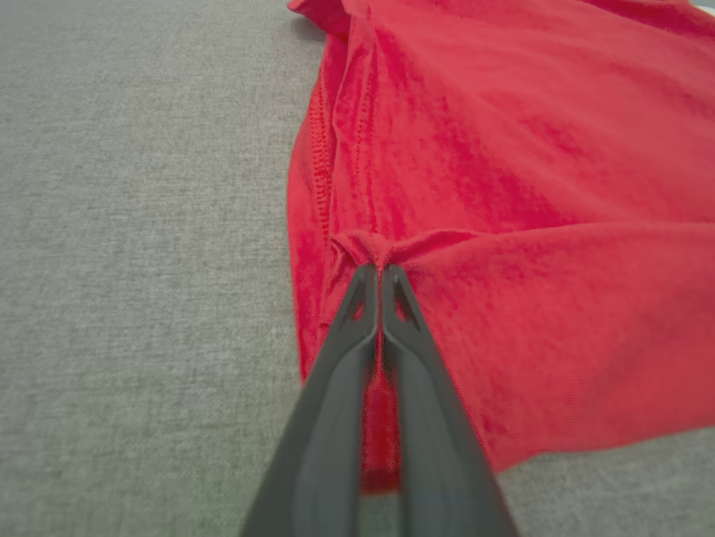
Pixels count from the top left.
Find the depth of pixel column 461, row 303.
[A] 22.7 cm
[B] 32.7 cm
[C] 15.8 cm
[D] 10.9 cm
D
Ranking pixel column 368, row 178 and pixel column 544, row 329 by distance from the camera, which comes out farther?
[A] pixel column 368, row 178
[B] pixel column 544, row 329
A
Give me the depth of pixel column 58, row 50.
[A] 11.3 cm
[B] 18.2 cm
B
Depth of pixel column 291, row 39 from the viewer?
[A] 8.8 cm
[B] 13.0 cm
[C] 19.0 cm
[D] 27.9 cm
C
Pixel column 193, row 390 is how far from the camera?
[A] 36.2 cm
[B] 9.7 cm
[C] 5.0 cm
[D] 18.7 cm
B
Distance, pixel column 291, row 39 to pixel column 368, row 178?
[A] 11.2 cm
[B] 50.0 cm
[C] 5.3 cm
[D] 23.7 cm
A
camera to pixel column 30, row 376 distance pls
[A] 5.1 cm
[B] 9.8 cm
B
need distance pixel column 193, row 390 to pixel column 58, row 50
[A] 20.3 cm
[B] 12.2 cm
A
